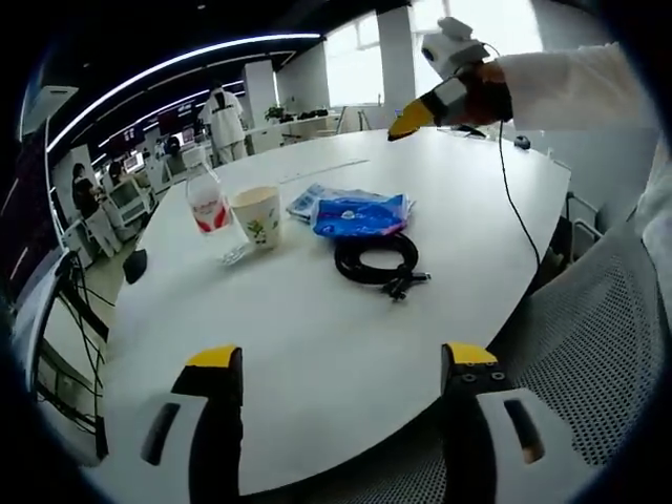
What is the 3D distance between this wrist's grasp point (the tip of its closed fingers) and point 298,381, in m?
0.09

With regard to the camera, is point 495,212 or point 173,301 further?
point 495,212

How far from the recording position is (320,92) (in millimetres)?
4109

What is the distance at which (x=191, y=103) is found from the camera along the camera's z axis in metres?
2.04

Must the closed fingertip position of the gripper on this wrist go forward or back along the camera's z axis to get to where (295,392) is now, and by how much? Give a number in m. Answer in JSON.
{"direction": "forward", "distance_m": 0.036}

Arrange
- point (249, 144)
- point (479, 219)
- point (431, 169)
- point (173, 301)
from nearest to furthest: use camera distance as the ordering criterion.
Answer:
point (173, 301)
point (479, 219)
point (431, 169)
point (249, 144)

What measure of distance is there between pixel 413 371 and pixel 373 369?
0.04 meters

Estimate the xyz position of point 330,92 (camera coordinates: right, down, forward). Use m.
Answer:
(-0.271, -3.380, 3.876)

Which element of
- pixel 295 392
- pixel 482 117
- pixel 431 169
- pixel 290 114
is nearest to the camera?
pixel 295 392

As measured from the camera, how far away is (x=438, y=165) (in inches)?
23.76

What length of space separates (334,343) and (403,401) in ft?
0.28

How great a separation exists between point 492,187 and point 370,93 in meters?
3.61

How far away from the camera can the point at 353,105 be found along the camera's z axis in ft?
11.58

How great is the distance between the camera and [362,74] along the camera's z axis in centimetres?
293.4

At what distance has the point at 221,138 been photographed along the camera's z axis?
212.0 centimetres

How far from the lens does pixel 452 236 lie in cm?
31.3

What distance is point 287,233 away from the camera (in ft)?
1.18

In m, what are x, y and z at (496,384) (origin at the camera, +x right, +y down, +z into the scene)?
(0.062, 0.055, 0.061)

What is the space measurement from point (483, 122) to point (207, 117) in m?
2.90

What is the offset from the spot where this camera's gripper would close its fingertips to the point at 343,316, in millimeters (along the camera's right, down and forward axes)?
(4, 18, 98)

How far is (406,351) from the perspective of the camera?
0.18m

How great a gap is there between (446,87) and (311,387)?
1.023ft

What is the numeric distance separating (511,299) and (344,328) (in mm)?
203

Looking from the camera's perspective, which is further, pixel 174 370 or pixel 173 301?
pixel 173 301

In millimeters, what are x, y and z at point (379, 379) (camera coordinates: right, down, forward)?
(32, 111, 165)

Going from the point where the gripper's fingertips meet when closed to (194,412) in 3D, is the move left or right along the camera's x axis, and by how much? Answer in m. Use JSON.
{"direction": "left", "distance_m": 0.050}

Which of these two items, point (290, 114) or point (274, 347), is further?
point (290, 114)
